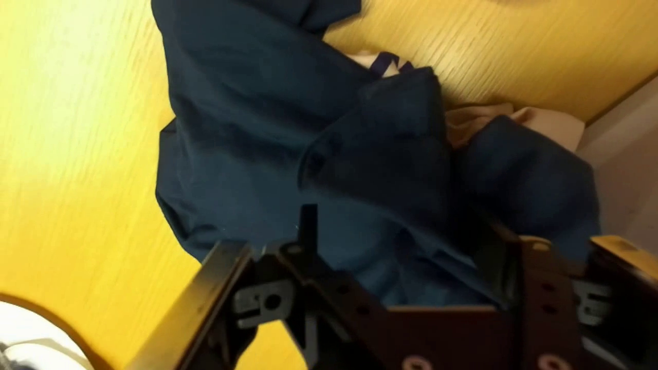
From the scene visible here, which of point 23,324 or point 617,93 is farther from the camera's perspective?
point 23,324

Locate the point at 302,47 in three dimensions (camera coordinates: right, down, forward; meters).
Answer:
(-0.019, -0.096, 0.262)

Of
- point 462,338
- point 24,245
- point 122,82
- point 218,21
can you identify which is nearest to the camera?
point 462,338

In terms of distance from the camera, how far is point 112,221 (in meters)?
0.363

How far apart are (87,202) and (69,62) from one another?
0.128 meters

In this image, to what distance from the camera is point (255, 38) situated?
26.3 cm

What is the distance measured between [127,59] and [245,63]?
4.20 inches

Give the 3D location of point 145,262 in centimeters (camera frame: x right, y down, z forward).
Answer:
(-18.6, 7.8, 38.2)

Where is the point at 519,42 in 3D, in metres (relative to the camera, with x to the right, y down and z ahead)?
(0.138, -0.104, 0.274)

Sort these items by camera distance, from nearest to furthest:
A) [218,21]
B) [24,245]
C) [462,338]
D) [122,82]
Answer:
[462,338]
[218,21]
[122,82]
[24,245]

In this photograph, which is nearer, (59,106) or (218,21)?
(218,21)

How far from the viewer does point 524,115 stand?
274mm

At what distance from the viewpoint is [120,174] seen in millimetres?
343

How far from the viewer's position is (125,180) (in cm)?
34.5

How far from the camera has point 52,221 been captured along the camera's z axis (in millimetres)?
367

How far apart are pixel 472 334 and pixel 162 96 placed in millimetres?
301

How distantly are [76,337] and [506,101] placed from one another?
1.659ft

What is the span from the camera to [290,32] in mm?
259

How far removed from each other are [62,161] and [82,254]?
10.0 cm

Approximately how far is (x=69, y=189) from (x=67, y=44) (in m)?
0.132

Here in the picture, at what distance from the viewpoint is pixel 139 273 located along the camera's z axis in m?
0.388

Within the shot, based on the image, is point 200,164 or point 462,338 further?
point 200,164

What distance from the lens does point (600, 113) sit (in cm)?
29.3
